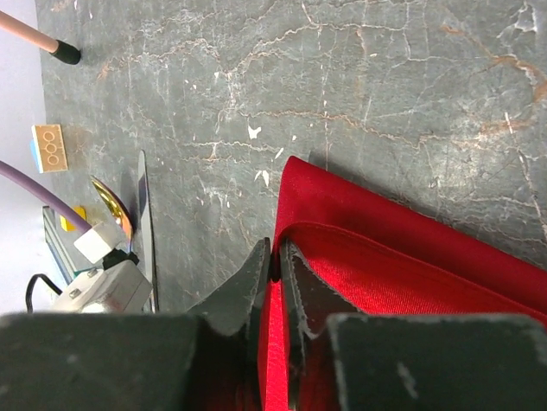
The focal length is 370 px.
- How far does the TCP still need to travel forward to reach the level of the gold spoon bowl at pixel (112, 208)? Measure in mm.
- 139 millimeters
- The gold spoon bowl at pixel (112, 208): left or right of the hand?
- left
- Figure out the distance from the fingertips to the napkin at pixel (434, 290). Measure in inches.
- 2.4 inches
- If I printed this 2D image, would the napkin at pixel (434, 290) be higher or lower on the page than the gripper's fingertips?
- lower
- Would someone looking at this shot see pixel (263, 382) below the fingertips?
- yes
